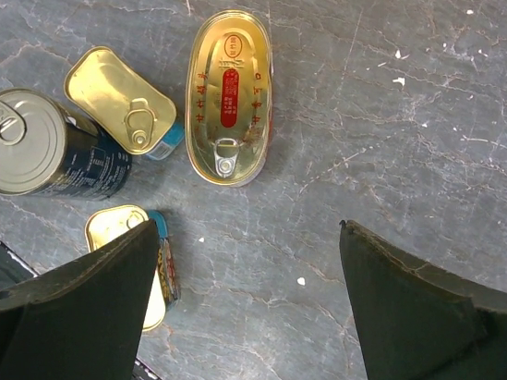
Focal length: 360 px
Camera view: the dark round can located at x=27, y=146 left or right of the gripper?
From what I can see, left.
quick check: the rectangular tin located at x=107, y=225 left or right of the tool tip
left
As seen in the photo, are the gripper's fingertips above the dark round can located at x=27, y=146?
No.
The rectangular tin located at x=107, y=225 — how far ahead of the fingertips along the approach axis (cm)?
It's 8.3 cm.
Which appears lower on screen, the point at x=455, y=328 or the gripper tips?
In the camera image, the point at x=455, y=328 appears lower than the gripper tips.
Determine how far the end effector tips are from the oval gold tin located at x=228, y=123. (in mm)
Something like 169 mm.
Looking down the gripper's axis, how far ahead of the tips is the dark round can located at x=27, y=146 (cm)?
9.8 cm forward.
